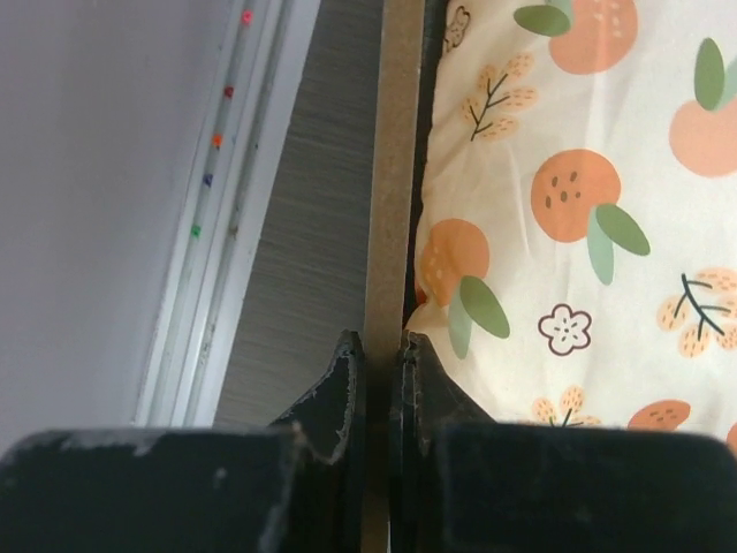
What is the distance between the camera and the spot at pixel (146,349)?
In camera coordinates, the spot at pixel (146,349) has a depth of 43.5 cm.

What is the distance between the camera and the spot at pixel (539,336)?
In camera coordinates, the spot at pixel (539,336) has a depth of 21.2 cm.

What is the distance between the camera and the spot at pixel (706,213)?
In camera coordinates, the spot at pixel (706,213) has a depth of 19.8 cm.

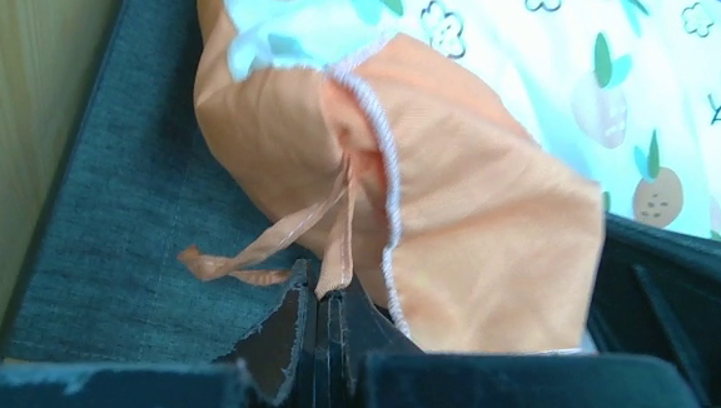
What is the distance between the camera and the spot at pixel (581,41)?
In camera coordinates, the spot at pixel (581,41) has a depth of 24.3 cm.

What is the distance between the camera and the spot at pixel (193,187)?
In camera coordinates, the spot at pixel (193,187) has a depth of 25.3 cm.

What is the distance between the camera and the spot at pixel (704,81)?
In camera coordinates, the spot at pixel (704,81) has a depth of 31.2 cm.

